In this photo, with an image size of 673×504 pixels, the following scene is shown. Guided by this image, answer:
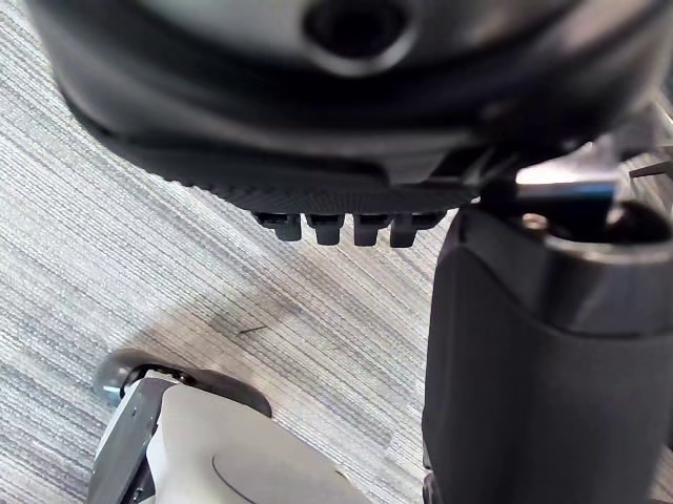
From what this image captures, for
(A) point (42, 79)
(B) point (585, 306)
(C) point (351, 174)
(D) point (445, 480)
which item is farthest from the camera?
(A) point (42, 79)

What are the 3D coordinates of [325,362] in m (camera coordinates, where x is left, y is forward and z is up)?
(0.033, 0.447, -0.136)

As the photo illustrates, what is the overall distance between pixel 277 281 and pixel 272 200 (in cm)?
37.4

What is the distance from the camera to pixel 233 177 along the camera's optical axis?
0.072 metres

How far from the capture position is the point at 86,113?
0.063 m

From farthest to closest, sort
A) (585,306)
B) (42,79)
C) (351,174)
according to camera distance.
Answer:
(42,79), (351,174), (585,306)

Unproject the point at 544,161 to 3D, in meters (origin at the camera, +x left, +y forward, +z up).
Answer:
(-0.038, 0.061, 0.021)

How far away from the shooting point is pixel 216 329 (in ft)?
1.315

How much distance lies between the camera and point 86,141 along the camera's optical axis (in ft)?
1.258

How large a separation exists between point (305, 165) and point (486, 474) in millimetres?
73

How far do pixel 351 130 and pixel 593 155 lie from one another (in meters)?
0.049

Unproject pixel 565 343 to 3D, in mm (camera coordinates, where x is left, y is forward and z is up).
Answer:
(-33, 48, -12)

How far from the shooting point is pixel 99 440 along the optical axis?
0.348 m

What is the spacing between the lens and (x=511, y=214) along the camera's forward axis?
6.3cm

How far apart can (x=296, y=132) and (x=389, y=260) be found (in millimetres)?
466

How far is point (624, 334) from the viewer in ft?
0.150

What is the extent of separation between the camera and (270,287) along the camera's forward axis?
435 mm

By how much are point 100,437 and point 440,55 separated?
474mm

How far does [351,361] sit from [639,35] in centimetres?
45.0

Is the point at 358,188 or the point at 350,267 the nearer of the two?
the point at 358,188

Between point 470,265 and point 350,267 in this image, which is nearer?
point 470,265

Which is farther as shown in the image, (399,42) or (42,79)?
(42,79)

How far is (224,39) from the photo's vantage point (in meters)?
0.052
